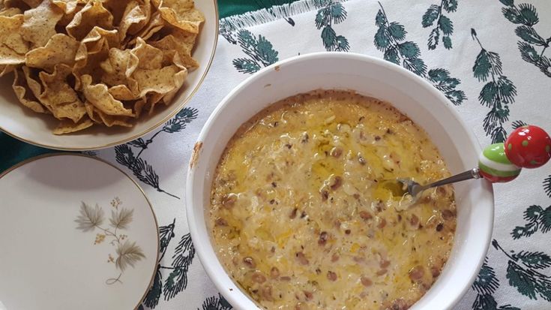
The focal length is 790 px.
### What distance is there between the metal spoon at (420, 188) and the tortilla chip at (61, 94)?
roughly 34.0 cm

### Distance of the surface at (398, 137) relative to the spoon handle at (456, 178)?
roughly 8.0 cm

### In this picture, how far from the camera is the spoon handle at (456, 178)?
roughly 67.4 cm

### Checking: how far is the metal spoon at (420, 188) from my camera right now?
roughly 70.6 cm

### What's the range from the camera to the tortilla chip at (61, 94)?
roughly 73.6 cm

